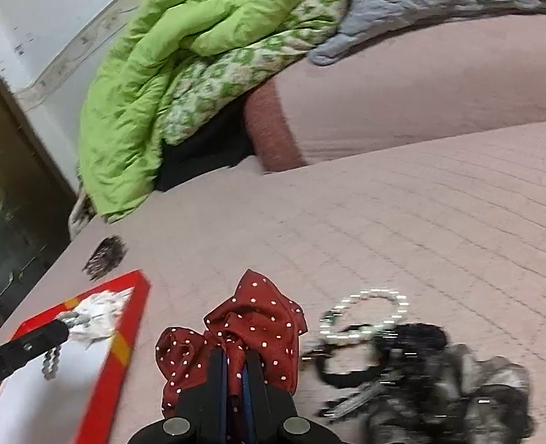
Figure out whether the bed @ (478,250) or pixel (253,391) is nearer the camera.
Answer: Pixel (253,391) is the nearer one.
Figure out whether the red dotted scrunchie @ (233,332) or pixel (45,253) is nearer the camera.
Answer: The red dotted scrunchie @ (233,332) is the nearer one.
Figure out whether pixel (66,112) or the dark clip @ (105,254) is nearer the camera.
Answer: The dark clip @ (105,254) is the nearer one.
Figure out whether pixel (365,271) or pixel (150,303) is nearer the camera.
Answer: Pixel (365,271) is the nearer one.
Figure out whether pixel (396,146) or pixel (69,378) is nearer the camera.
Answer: Pixel (69,378) is the nearer one.
